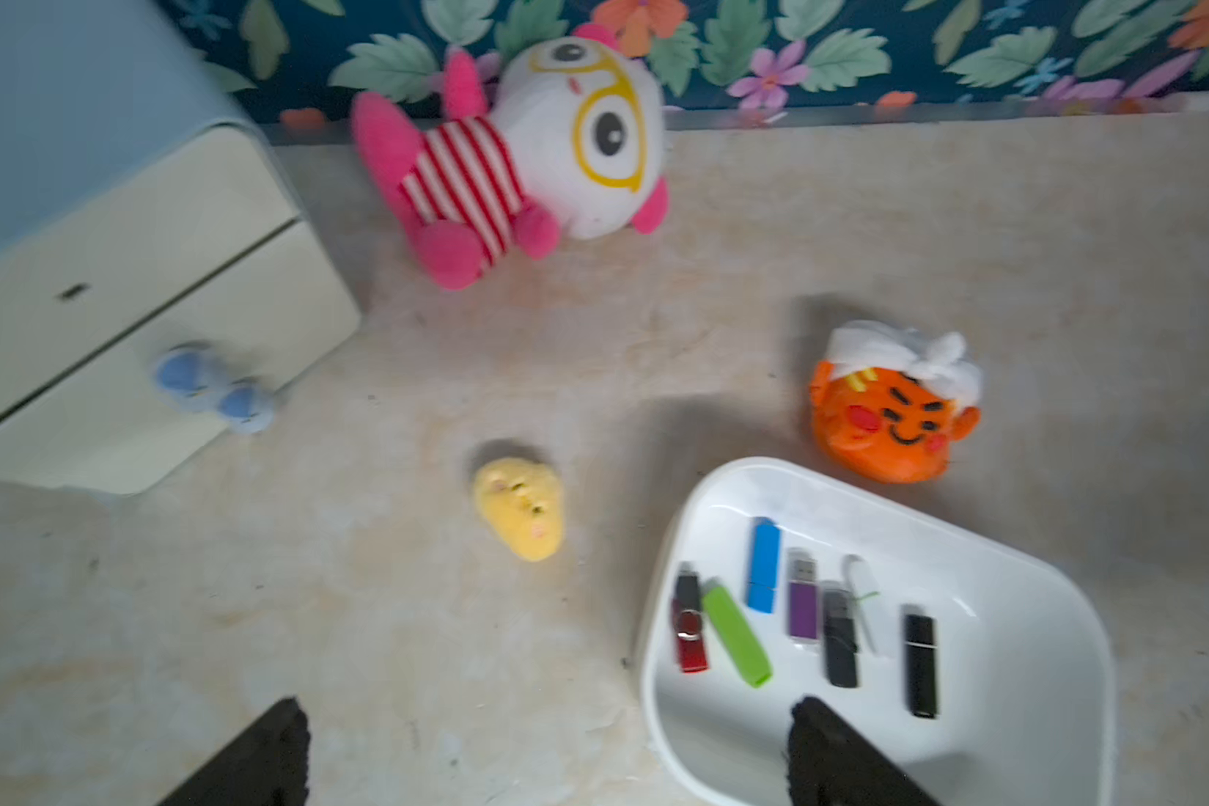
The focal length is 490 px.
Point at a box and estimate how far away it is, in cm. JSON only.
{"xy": [1002, 686], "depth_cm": 28.9}
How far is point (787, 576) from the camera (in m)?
0.32
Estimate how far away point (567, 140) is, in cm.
29.3
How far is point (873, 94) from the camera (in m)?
0.43
